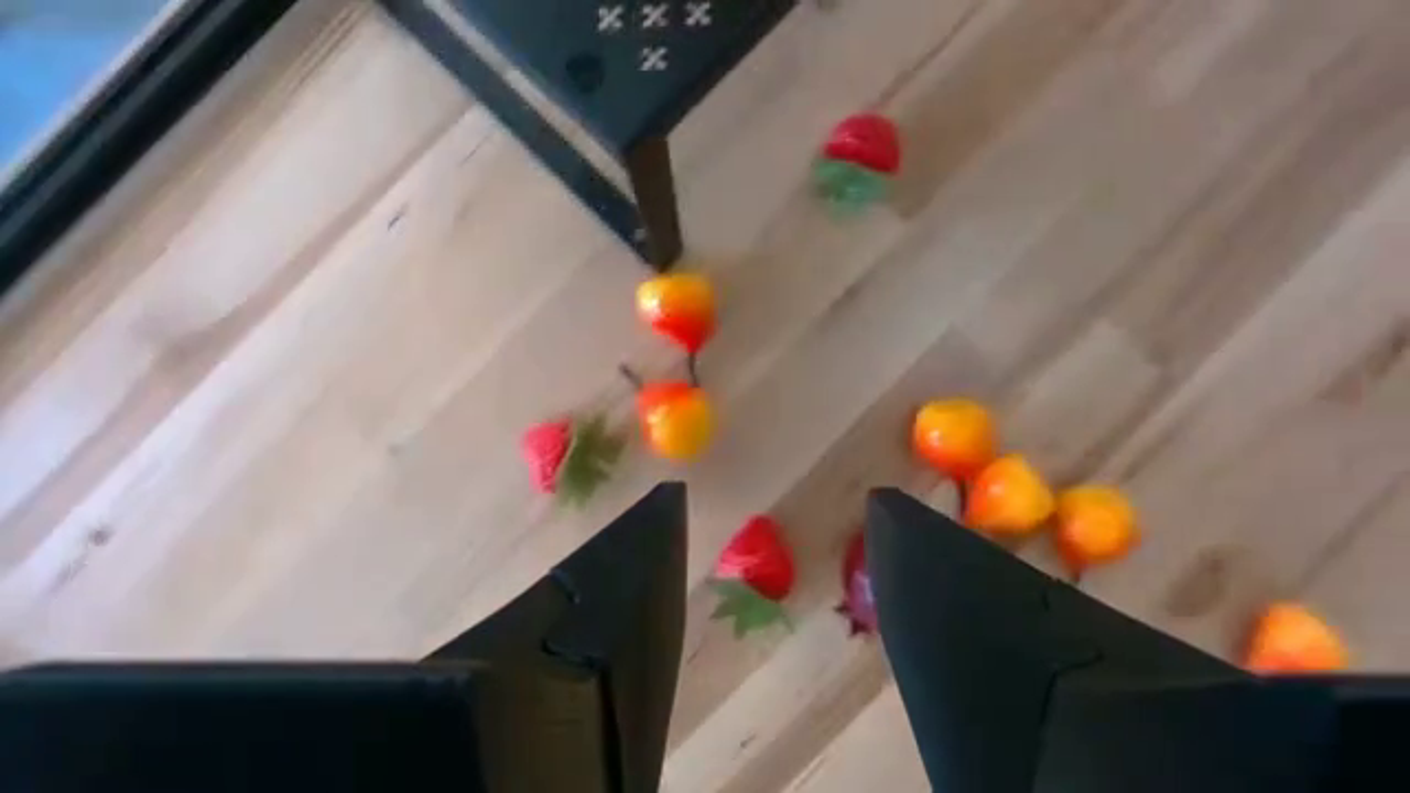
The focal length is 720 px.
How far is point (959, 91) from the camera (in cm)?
31.7
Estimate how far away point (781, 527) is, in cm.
31.0
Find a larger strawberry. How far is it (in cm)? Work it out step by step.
Position in the image: (752, 582)
Edge pixels: (753, 518), (753, 628)
Apparent size = 628 − 518 = 110 px
Physical size ≈ 4.4 cm
Depth = focal length × physical size / apparent size = 720 × 4.4 / 110 = 28.8 cm
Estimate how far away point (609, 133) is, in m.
0.18
